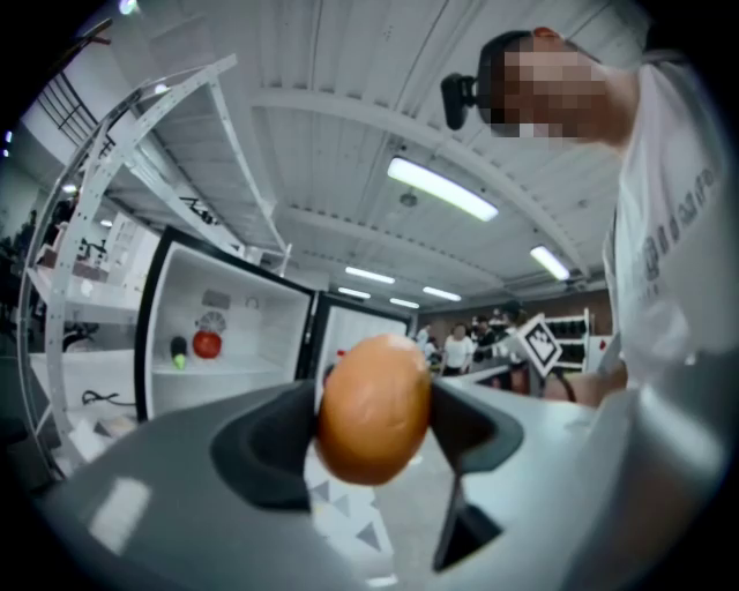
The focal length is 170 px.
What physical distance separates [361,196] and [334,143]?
0.83 meters

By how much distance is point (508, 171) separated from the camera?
1.25m

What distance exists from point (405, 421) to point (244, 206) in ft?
5.08

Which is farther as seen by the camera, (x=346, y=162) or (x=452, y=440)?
(x=346, y=162)

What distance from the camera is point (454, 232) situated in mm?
2543

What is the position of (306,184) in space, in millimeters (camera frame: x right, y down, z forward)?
(-875, -1533, 2086)

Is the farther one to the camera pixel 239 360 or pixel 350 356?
pixel 239 360

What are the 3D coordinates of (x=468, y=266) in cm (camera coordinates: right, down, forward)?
(205.1, -60.9, 334.2)

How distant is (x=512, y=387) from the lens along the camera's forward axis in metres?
0.17

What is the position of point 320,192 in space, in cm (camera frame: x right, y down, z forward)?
(-70.6, -146.7, 221.9)

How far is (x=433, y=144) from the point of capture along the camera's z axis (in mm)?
1115

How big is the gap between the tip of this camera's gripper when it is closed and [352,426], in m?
0.05

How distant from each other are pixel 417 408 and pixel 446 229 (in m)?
2.91

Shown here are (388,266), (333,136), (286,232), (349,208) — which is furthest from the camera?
(388,266)

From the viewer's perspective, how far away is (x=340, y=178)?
193.2 cm

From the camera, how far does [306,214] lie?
2661 millimetres

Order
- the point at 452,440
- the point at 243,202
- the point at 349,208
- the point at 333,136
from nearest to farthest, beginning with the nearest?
the point at 452,440 → the point at 243,202 → the point at 333,136 → the point at 349,208

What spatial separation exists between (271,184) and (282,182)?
12.31 inches

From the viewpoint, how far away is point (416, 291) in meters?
4.83

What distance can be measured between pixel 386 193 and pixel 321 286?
11.533 feet

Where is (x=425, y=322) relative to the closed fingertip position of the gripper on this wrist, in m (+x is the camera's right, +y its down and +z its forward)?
(1.687, 0.792, 5.051)

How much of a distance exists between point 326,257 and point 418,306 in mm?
2989

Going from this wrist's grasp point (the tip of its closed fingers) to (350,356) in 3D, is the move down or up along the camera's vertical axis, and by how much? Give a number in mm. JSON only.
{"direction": "up", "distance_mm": 21}

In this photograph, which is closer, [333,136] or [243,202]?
[243,202]

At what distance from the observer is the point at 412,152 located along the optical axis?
56.14 inches

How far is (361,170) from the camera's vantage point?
1.77 meters

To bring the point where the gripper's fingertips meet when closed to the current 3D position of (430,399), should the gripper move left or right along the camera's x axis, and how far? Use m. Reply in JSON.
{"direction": "right", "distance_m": 0.024}
